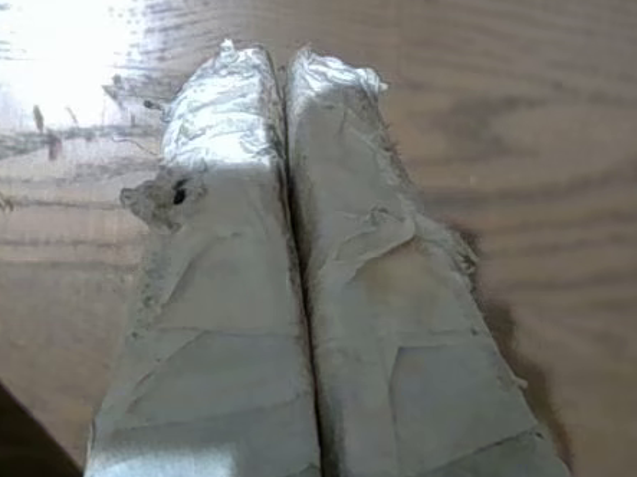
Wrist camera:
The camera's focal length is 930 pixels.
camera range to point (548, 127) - 60.5 centimeters
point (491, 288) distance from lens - 61.6 centimeters
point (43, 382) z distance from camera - 58.9 centimeters
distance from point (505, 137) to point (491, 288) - 9.6 centimeters
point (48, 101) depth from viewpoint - 56.7 centimeters
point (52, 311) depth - 58.4 centimeters
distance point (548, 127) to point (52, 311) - 33.4 centimeters
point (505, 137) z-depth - 60.2 centimeters
